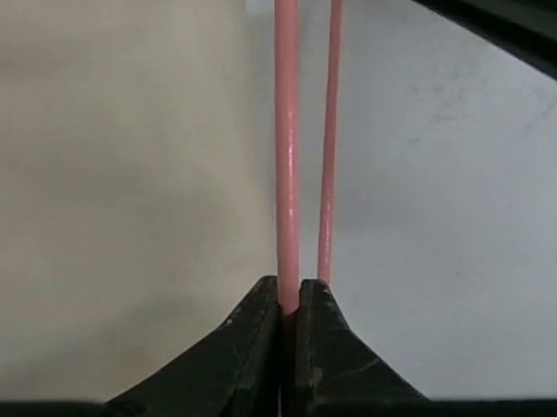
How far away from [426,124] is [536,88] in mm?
65

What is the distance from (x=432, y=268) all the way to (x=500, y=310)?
44 millimetres

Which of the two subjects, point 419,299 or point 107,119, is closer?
point 107,119

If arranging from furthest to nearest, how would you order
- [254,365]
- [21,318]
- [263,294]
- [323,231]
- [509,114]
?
1. [509,114]
2. [323,231]
3. [21,318]
4. [263,294]
5. [254,365]

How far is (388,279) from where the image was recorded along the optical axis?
24.6 centimetres

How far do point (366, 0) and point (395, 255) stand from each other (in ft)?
0.320

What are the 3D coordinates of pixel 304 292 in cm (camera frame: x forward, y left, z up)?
(13.3, -0.6, -1.8)

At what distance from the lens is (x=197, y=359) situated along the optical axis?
0.313 ft

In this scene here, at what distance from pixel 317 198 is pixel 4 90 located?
4.21 inches

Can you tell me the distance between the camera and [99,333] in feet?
0.657

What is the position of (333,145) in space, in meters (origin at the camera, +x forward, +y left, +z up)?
(0.231, -0.020, 0.023)

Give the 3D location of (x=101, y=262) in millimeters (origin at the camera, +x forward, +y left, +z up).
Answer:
(200, 54, -17)

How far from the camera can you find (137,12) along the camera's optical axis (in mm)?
202

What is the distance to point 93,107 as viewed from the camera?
0.198 m

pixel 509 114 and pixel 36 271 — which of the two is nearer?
pixel 36 271

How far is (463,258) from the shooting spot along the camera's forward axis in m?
0.262

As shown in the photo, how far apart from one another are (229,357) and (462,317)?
0.622ft

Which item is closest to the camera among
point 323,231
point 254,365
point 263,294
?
point 254,365

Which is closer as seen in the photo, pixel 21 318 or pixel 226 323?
pixel 226 323

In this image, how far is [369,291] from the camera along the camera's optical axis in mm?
243

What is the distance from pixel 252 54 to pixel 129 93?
44 mm

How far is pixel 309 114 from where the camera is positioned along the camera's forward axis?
22.9 cm

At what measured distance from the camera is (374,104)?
24.1 cm
